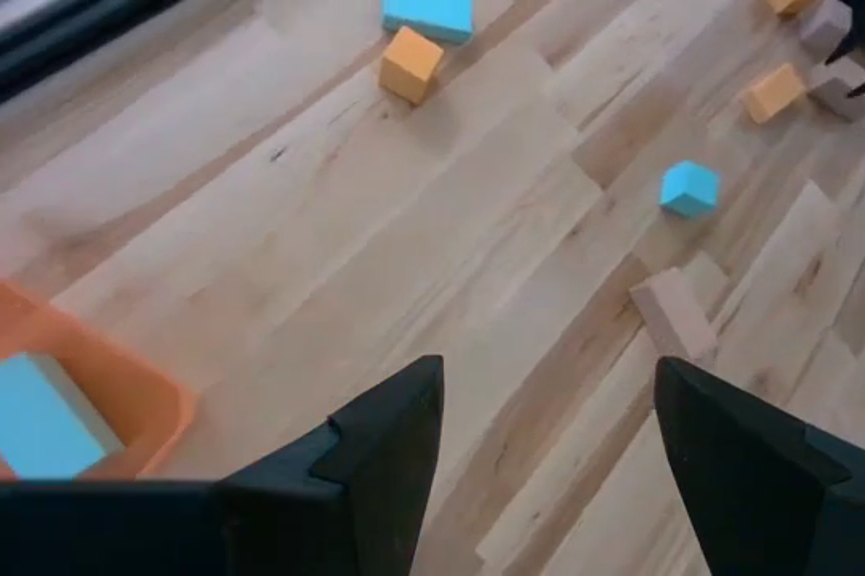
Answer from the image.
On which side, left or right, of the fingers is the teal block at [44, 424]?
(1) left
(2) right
1
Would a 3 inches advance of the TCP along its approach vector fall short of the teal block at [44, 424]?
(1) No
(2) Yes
2
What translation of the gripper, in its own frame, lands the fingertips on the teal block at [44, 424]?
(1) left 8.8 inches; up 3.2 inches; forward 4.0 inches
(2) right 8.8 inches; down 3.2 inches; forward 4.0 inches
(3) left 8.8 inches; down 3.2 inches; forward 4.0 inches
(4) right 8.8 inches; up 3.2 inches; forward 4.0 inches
3
